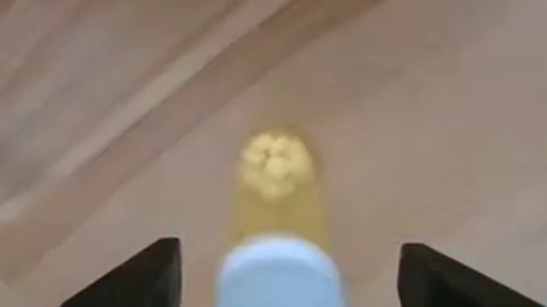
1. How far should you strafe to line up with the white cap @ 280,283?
Left 4 millimetres.
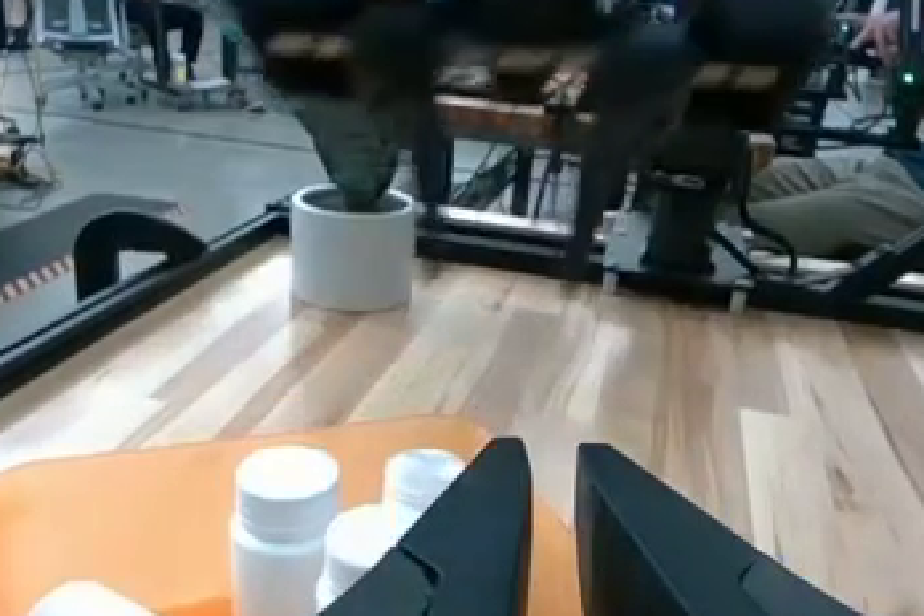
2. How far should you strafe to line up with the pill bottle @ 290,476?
Left 73 millimetres.
